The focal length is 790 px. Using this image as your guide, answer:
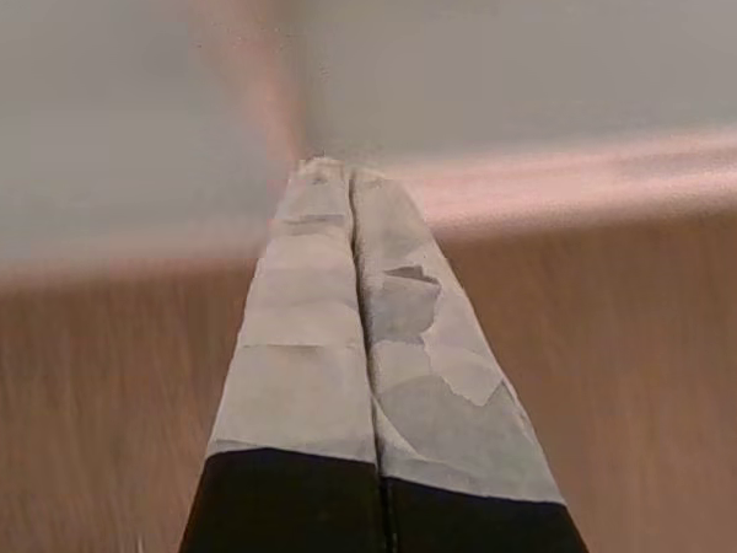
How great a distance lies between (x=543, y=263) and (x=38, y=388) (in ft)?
1.587

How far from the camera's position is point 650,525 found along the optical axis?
734 mm

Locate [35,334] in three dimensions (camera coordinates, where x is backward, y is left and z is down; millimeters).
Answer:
(-725, 316, 56)

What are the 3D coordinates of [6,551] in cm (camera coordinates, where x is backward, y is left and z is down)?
(-69.8, 32.8, 25.0)

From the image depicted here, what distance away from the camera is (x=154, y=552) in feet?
2.308

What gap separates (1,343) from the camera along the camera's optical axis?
722 mm

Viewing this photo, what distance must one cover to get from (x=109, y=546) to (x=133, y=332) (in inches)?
7.55

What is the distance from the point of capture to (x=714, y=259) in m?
0.771

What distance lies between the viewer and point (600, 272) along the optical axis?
2.497 feet

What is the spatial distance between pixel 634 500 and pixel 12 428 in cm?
56.3

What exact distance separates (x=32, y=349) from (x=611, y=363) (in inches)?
21.00

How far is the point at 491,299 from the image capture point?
748mm

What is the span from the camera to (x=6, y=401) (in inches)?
28.16

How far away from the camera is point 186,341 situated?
28.73 inches

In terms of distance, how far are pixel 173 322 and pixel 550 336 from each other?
0.346 meters

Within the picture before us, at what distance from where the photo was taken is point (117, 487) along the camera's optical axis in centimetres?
71.0

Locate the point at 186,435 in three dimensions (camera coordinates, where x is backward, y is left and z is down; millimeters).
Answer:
(-717, 167, 145)
